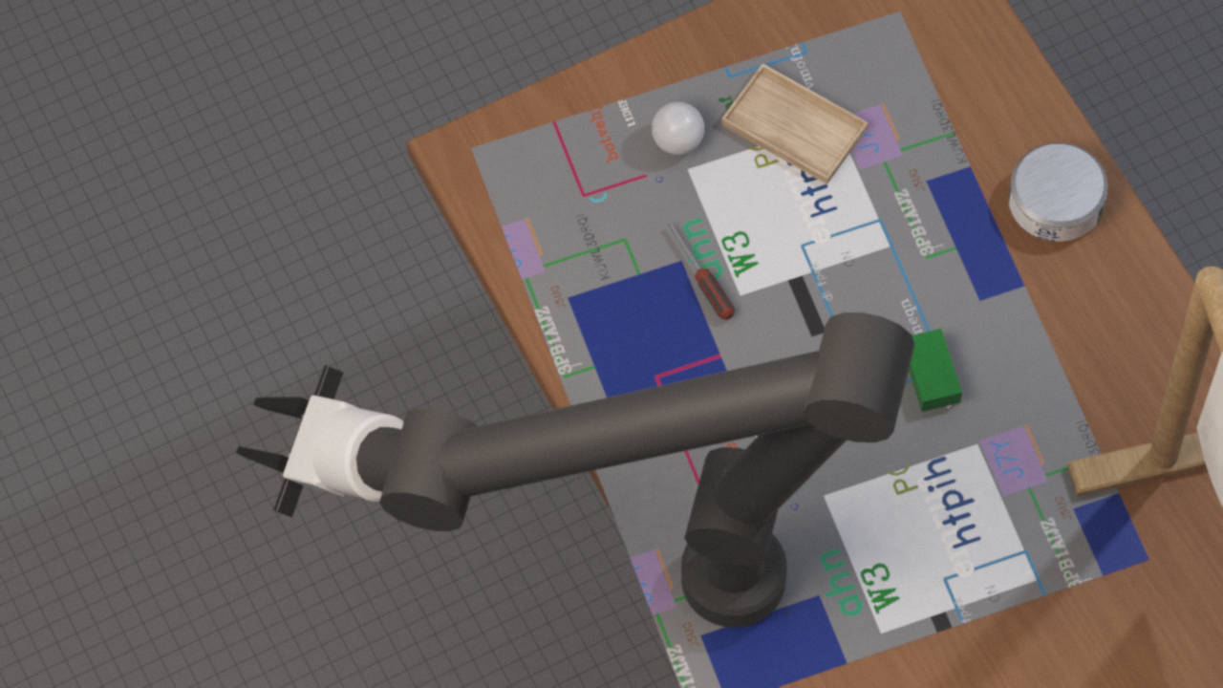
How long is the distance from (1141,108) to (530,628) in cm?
92.5

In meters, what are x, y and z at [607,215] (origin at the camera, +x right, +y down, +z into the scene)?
(-0.004, -0.114, 3.330)

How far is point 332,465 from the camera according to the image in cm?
298.4

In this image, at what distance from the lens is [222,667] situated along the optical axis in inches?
156.05

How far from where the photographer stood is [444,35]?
14.097 ft

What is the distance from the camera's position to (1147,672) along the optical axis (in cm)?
313.3

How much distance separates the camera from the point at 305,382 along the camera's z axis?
4108 mm

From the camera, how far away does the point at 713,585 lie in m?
3.136

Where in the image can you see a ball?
[677,128]

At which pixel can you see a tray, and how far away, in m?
[794,123], 3.364 m

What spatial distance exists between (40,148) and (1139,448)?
1537 mm

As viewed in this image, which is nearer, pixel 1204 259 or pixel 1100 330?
pixel 1100 330

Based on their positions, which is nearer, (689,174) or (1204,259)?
(689,174)

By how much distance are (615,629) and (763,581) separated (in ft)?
2.800

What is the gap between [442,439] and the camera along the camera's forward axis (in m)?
2.908

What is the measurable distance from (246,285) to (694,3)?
61.4 centimetres

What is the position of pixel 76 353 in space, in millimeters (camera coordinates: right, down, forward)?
(-587, 10, 4128)

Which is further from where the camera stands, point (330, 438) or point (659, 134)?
point (659, 134)

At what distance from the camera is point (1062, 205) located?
10.783ft
